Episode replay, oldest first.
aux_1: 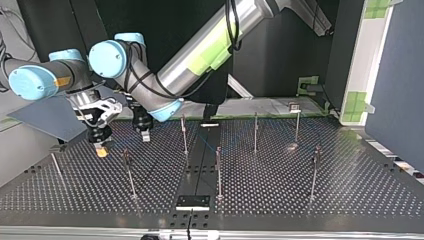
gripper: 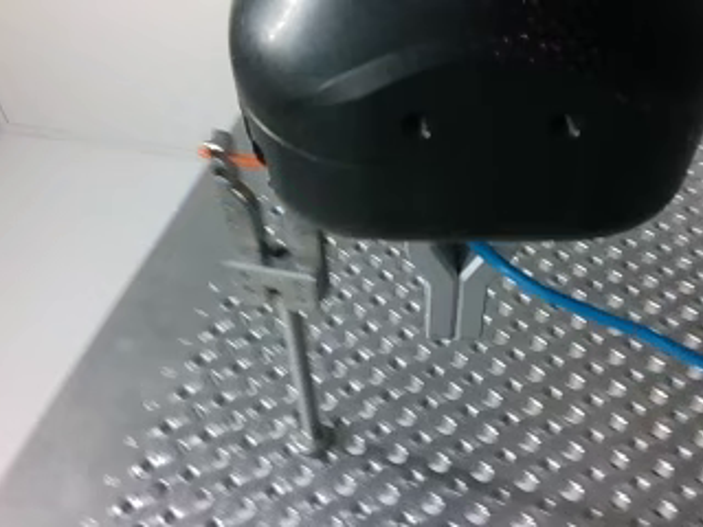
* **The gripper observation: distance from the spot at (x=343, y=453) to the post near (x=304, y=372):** 6 cm
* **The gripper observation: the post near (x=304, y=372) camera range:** 28 cm
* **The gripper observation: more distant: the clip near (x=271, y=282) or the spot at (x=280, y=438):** The spot at (x=280, y=438)
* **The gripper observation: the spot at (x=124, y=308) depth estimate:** 38 cm
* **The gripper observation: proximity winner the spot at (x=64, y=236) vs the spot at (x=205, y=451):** The spot at (x=205, y=451)
